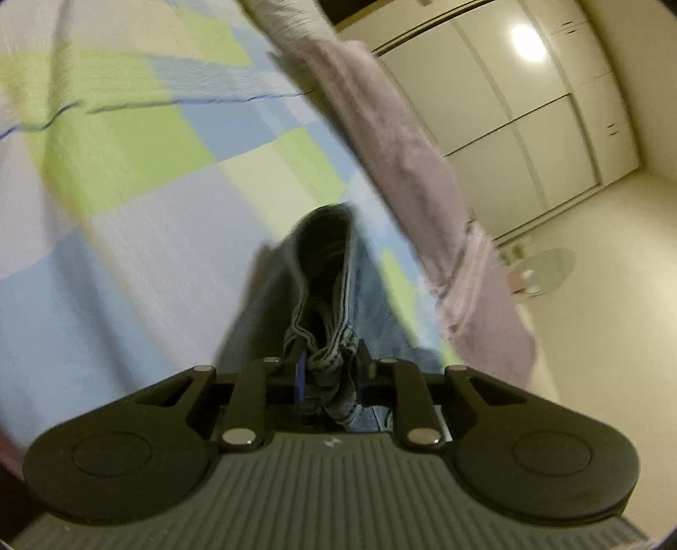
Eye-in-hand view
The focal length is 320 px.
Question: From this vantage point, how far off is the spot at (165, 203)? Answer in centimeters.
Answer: Approx. 18.1 centimeters

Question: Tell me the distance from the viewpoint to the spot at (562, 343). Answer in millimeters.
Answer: Approx. 1390 millimeters

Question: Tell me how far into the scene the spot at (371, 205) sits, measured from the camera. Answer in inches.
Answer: Approx. 26.3 inches

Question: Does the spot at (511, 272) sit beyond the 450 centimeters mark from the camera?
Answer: No

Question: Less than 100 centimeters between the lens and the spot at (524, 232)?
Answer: No

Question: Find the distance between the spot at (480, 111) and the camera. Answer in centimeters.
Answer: Approx. 187.9 centimeters

